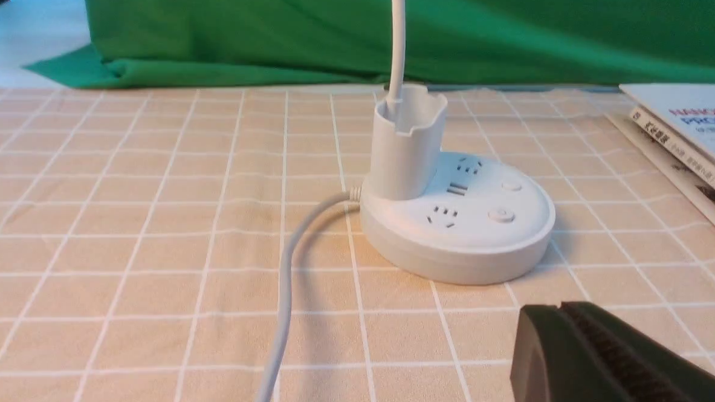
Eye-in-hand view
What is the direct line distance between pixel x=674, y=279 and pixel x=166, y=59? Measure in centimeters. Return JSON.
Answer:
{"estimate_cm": 51.4}
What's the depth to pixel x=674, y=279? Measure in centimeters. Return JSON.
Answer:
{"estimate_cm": 35.9}
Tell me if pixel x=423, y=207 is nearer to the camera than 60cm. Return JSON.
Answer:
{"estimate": true}
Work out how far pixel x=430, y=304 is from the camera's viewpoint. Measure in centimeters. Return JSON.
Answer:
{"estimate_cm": 32.9}
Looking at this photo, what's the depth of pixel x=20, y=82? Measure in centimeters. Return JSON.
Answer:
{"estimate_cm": 56.7}
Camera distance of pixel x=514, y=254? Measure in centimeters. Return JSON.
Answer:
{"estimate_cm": 33.5}
